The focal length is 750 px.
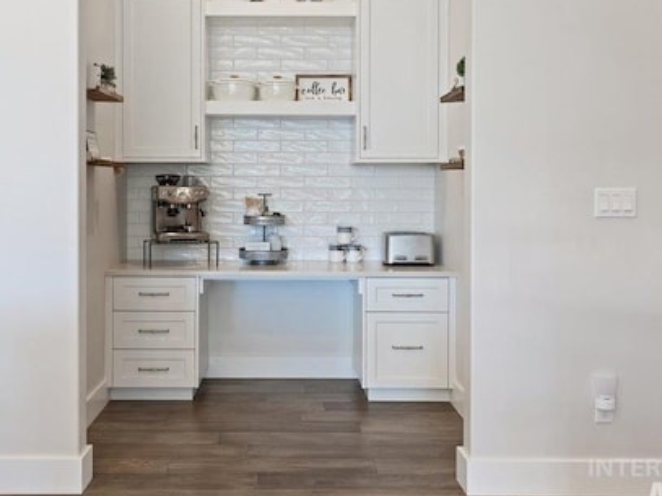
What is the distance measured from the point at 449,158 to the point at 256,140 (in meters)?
1.28

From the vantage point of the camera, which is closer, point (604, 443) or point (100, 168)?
point (604, 443)

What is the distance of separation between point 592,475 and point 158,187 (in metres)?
2.82

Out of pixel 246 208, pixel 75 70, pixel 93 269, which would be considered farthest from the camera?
pixel 246 208

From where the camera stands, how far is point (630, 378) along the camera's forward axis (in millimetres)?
3068

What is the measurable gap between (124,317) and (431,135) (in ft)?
6.97

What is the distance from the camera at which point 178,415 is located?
160 inches

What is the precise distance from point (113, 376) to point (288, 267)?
121cm

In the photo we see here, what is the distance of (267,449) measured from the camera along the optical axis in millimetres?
3527

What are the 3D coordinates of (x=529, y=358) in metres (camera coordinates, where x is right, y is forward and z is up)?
(0.78, 3.04, -0.44)

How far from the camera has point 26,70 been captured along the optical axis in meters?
2.88

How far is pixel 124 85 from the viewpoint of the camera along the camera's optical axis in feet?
14.4

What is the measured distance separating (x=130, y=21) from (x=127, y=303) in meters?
1.68

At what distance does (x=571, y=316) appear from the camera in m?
3.03

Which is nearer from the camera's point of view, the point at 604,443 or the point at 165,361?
the point at 604,443

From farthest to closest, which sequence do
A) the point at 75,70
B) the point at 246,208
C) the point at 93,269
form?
1. the point at 246,208
2. the point at 93,269
3. the point at 75,70

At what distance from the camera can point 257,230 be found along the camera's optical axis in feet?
16.1

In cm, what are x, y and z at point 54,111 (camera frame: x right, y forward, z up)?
(-110, 289, 54)

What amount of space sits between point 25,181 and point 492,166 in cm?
186

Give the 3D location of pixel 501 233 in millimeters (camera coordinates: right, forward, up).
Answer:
(675, 3011, 60)

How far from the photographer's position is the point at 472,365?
3.03 meters

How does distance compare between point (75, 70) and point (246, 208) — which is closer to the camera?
point (75, 70)

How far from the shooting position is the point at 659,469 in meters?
3.09
